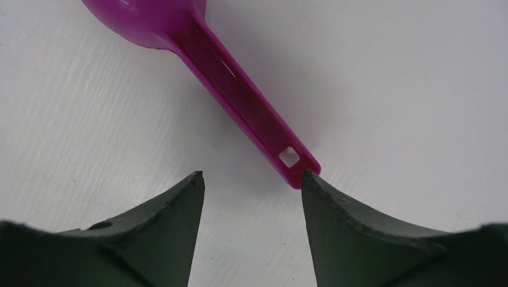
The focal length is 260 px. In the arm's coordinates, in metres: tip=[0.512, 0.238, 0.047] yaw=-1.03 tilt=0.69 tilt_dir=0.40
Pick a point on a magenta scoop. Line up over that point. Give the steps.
Magenta scoop: at (161, 24)
Spot straight below the gripper: (246, 166)
Offset right in the picture ~ -0.041 m
Offset up in the picture ~ 0.077 m
Picture right, in the arm's axes = (cos(yaw), sin(yaw)) = (cos(-1.03), sin(-1.03)) = (0.515, -0.857)
Picture up, in the arm's axes = (-sin(yaw), cos(yaw)) = (0.857, 0.515)
Move = offset right * picture right + offset up * picture up = -0.041 * (0.515, -0.857) + 0.077 * (0.857, 0.515) = (0.045, 0.075) m
Goal = tip + move = (0.512, 0.238) + (0.045, 0.075) = (0.557, 0.313) m
Distance to move = sqrt(0.045**2 + 0.075**2) = 0.087 m
Lined up already (within 0.02 m)? 0.087 >= 0.02, so no
